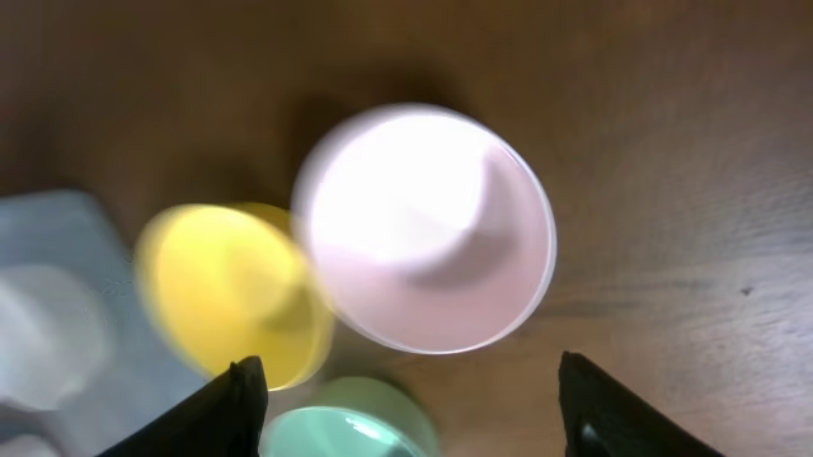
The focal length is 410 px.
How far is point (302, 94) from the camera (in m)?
0.249
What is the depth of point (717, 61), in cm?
18.6
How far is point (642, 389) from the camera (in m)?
0.242
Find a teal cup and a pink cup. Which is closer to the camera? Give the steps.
Teal cup: pixel (343, 430), depth ~ 31.9 cm
Pink cup: pixel (424, 230), depth ~ 25.0 cm
Depths: 25.0 < 31.9
Answer: pink cup
